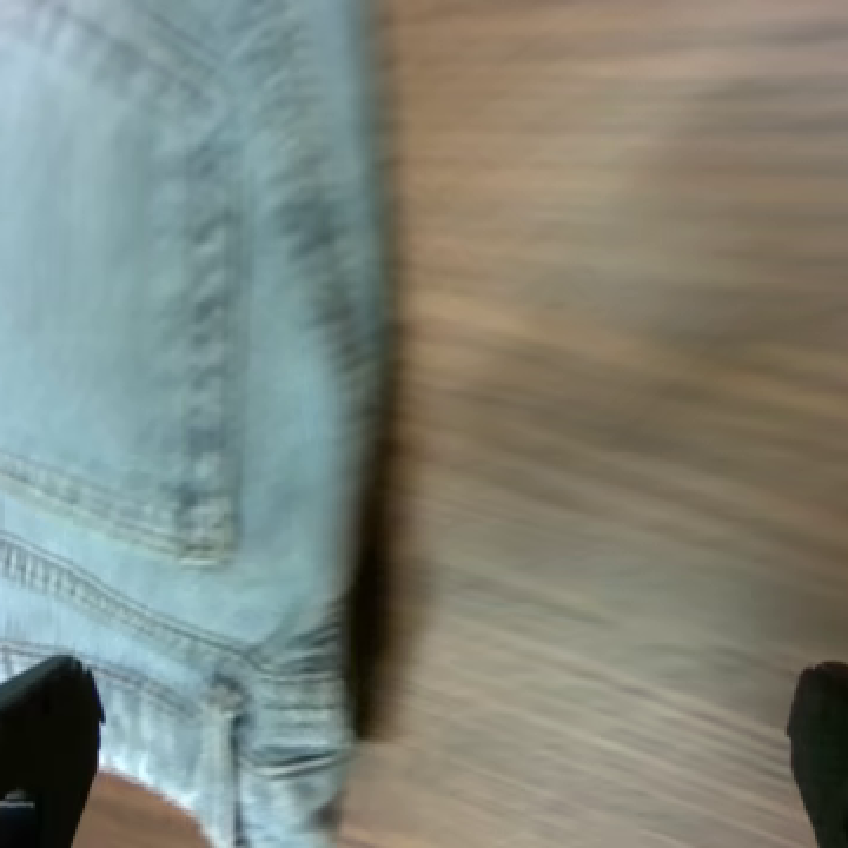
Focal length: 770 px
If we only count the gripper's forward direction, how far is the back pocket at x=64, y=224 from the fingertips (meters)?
0.15 meters
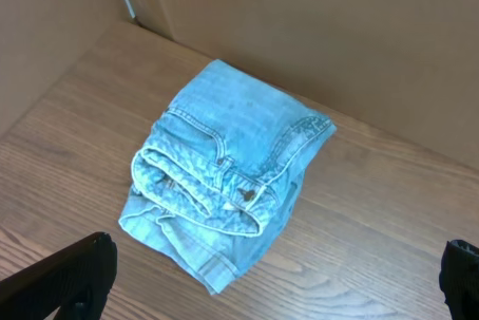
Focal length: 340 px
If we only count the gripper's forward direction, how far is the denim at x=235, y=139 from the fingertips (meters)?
0.35 meters
